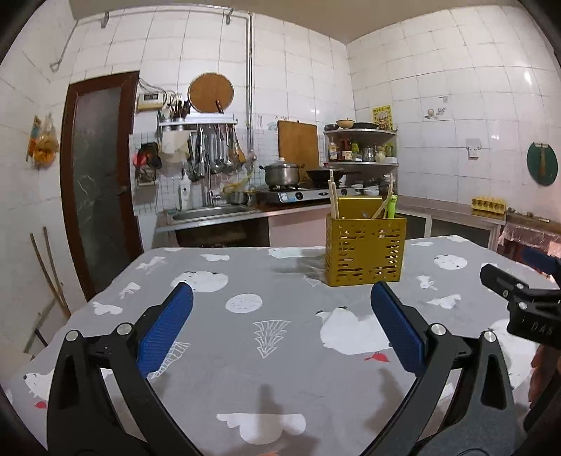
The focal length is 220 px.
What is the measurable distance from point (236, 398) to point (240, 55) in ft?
6.999

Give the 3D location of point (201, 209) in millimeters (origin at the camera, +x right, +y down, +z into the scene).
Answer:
(-525, -90, 1384)

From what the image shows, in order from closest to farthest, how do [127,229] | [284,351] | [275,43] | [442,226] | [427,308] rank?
[284,351] → [427,308] → [442,226] → [127,229] → [275,43]

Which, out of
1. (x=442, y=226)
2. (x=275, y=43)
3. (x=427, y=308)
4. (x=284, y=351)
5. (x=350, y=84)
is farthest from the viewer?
(x=350, y=84)

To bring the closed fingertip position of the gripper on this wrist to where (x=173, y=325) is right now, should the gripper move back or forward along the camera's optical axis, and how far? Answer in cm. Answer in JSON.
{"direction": "back", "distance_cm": 4.8}

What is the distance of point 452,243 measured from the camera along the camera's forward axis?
54.1 centimetres

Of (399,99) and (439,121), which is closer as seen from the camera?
(439,121)

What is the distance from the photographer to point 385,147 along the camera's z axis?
76.44 inches

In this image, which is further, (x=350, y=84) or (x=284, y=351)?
(x=350, y=84)

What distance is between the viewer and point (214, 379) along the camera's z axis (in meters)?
0.186

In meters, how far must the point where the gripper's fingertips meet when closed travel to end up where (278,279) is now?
0.312

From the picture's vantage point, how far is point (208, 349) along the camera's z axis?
0.769ft

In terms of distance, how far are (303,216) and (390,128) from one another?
1.459 metres

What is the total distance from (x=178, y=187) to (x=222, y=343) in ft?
4.730

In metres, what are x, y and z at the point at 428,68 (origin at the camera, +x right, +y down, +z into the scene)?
(1.417, -1.479, 1.292)

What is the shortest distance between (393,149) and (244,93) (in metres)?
1.516

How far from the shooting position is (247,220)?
4.205 ft

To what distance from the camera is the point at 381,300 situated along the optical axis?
95mm

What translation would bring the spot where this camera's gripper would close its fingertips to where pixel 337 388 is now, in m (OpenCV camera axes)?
(0.060, 0.138, 0.042)

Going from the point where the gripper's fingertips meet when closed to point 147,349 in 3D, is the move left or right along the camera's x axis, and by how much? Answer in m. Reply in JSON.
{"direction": "left", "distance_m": 0.049}

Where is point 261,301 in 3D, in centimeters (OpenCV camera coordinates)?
(-3.2, 13.3, 35.3)

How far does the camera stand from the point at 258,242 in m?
1.349

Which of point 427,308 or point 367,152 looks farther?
point 367,152

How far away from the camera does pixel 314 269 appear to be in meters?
0.466

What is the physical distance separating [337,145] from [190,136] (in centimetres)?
141.0

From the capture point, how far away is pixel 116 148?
3.837ft

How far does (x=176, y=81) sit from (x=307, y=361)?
184.3cm
